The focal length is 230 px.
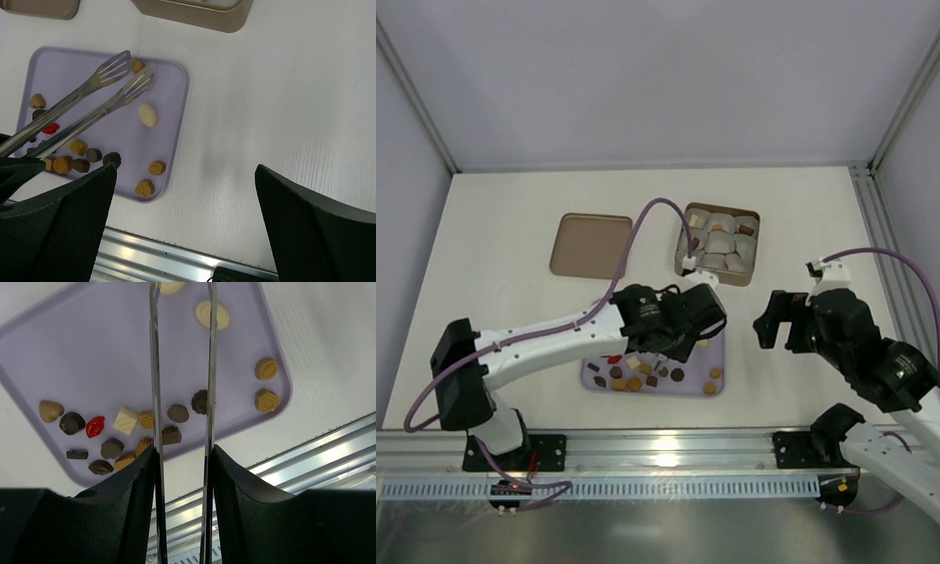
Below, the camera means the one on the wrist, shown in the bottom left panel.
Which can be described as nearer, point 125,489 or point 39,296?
point 125,489

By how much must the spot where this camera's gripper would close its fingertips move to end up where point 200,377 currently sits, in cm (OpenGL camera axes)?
(1.7, 7.2, -11.7)

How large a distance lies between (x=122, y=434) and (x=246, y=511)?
255 mm

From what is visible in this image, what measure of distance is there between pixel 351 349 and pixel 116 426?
0.279 meters

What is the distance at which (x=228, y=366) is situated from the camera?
26.1 cm

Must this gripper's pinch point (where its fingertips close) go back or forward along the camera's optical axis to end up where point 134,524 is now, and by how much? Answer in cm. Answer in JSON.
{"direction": "back", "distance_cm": 7.0}

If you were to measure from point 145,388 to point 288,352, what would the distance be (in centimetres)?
16.8

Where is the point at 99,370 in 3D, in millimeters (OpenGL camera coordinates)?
(-104, 62, -269)

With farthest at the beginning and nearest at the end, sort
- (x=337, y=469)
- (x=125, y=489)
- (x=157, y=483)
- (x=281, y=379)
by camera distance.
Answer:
(x=337, y=469) > (x=281, y=379) > (x=157, y=483) > (x=125, y=489)

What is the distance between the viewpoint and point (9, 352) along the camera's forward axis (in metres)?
0.266

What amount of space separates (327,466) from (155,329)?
0.276 metres

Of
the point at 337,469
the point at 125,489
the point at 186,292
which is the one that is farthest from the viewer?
the point at 337,469

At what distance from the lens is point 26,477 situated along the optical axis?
32.6 cm

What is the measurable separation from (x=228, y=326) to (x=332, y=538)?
0.248 metres

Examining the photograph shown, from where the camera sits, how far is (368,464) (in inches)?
11.70

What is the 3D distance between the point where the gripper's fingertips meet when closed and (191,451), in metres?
0.140

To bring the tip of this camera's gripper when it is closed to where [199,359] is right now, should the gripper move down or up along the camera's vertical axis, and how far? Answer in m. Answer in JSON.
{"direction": "up", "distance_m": 0.091}

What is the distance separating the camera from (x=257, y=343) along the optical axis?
251 mm

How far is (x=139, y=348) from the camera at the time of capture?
25.8 cm

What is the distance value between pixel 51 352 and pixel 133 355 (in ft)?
0.316

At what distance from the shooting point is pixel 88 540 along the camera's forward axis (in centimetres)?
5.2

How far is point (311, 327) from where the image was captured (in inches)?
9.66

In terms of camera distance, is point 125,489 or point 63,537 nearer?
point 63,537

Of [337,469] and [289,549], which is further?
[337,469]

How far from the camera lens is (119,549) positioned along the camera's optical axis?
0.222 ft

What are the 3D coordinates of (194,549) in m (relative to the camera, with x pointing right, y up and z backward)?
(0.010, -0.196, -0.359)

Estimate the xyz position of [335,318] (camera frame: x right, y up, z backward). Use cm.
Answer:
(15.6, 11.2, -24.1)
